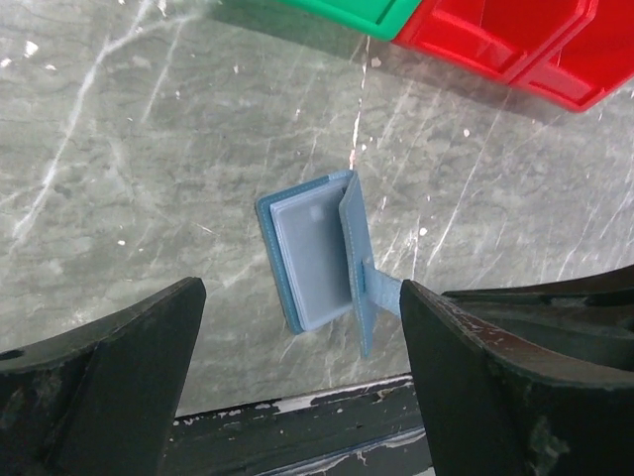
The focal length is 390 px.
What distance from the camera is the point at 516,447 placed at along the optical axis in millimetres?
67

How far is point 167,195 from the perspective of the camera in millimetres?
226

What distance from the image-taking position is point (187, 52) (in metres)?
0.216

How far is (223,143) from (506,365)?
0.206 metres

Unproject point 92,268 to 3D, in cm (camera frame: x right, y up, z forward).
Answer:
(-12.4, -1.5, 21.4)

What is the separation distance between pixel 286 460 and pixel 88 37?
31.6 cm

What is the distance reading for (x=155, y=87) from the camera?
0.211 m

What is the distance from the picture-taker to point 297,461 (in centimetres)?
31.6

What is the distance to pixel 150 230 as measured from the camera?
0.225 m

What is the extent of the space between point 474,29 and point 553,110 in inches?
7.82

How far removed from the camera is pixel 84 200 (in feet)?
0.674

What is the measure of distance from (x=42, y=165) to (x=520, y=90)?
1.269 feet

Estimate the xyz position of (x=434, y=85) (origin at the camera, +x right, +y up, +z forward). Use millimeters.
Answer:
(95, 124, 310)

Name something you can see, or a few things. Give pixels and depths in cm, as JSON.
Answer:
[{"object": "slate-blue card holder", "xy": [315, 260], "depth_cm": 28.3}]

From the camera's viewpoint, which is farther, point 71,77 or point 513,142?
point 513,142

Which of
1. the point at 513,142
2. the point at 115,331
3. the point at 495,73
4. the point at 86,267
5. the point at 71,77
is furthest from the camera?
the point at 513,142

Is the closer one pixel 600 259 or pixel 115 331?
pixel 115 331

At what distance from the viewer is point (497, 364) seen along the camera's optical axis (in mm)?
73
